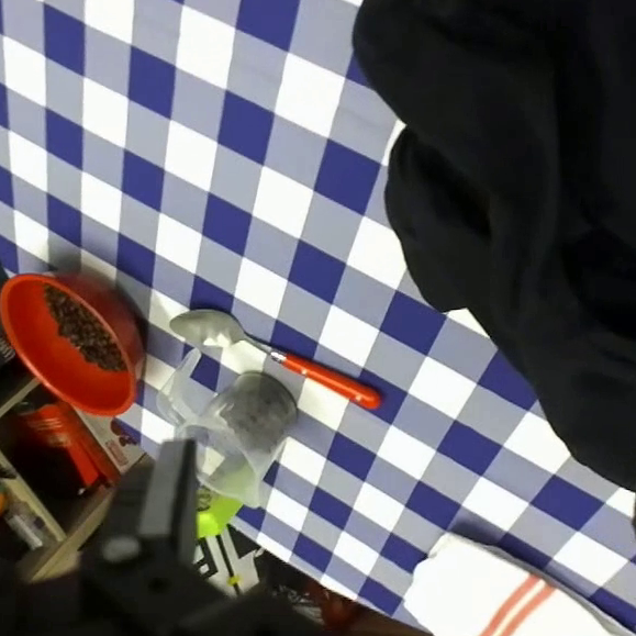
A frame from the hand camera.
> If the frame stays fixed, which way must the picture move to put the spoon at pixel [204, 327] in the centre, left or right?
right
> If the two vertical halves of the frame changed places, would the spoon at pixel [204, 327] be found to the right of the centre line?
yes
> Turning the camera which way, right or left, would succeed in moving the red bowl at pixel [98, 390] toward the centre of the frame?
left
